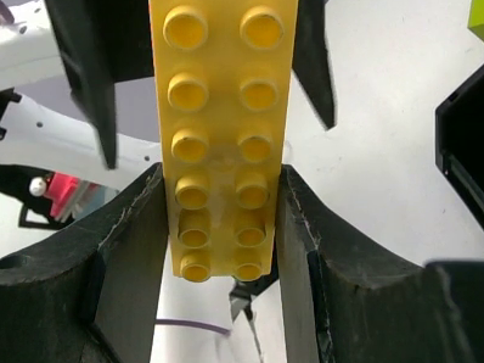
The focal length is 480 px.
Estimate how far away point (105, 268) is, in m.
0.076
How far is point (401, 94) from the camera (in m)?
0.523
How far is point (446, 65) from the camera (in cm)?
48.7
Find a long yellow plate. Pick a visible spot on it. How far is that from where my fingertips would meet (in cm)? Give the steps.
Where the fingertips would meet: pixel (223, 172), depth ≈ 14.9 cm
Long yellow plate: pixel (221, 140), depth ≈ 12.1 cm
Forward = object depth − fingertip depth = 12.1 − 14.9 = -2.8 cm
Right of the fingertips ≈ 0.1 cm
Down from the fingertips ≈ -1.2 cm
Total distance = √(forward² + right² + down²) = √((-2.8)² + 0.1² + (-1.2)²) = 3.0 cm
